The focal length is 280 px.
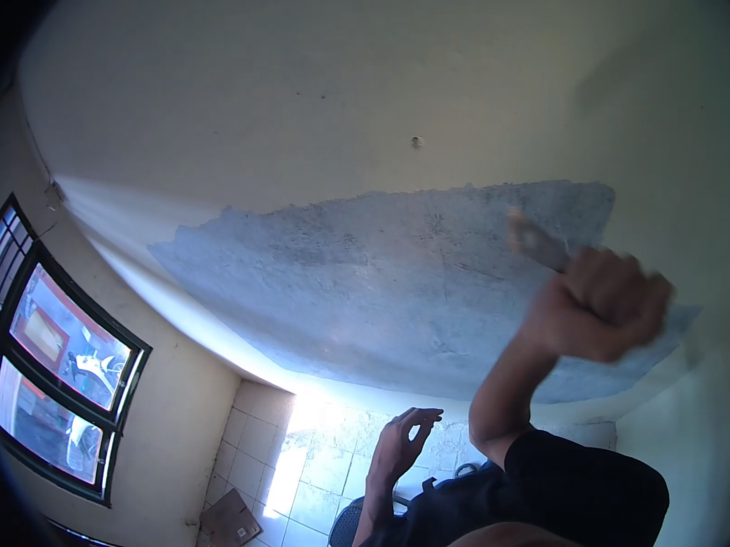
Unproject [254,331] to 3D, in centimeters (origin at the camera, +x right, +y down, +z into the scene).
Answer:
(-39.8, 20.4, 93.9)

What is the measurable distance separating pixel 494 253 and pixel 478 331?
22.9cm

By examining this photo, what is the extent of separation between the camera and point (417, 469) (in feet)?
4.24

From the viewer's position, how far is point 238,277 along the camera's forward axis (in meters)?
0.62

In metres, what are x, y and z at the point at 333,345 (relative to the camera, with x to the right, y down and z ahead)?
(-0.093, 0.210, 0.800)

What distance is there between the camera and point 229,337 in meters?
1.14

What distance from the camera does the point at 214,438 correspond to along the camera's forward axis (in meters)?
1.67

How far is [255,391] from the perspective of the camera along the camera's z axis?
1.99 metres

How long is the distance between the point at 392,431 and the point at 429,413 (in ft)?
0.24

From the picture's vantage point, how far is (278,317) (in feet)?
2.43

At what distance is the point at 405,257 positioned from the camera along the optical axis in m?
0.40

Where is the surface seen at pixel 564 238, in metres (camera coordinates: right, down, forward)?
(0.247, -0.044, 0.285)

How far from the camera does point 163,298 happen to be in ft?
3.75

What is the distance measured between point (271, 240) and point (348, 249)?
0.14 m

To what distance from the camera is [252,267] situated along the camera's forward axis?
0.56 meters
